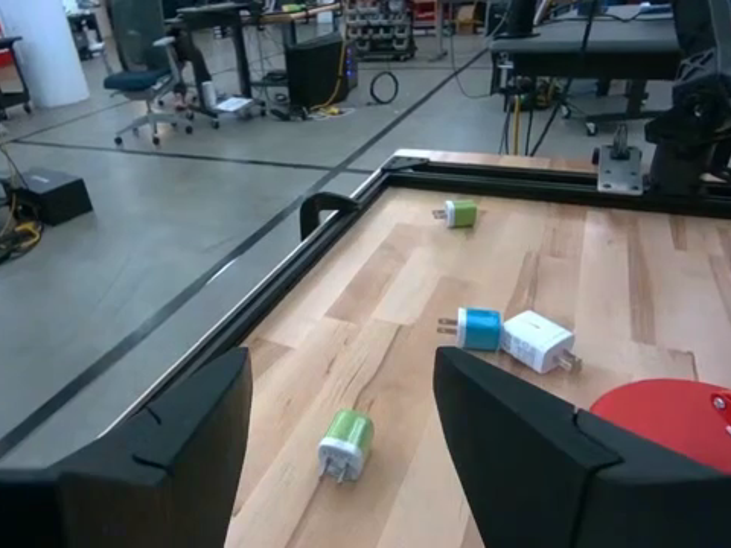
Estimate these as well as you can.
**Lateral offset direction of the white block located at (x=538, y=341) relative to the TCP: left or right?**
It's right for the white block located at (x=538, y=341).

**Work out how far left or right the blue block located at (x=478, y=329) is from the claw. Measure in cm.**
14 cm right to line up with the blue block located at (x=478, y=329).

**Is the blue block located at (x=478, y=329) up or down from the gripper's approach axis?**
In the gripper frame, pointing straight at the blue block located at (x=478, y=329) requires the gripper to move down.

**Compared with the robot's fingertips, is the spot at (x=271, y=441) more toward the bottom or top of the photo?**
The spot at (x=271, y=441) is closer to the bottom edge than the robot's fingertips.

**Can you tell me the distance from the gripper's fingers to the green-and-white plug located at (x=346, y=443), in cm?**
About 23 cm.

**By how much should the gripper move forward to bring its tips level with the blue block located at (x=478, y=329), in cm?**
Estimated 28 cm.

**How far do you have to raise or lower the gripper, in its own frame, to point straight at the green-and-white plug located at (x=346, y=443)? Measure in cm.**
The up/down offset of the green-and-white plug located at (x=346, y=443) from the tool axis, in the gripper's own frame, is 15 cm down.

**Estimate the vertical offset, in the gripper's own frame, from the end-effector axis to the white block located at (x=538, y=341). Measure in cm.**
The up/down move of the end effector in its own frame that lines it up with the white block located at (x=538, y=341) is 12 cm down.

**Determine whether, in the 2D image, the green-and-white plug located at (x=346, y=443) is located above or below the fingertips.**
The green-and-white plug located at (x=346, y=443) appears below the fingertips in the 2D image.

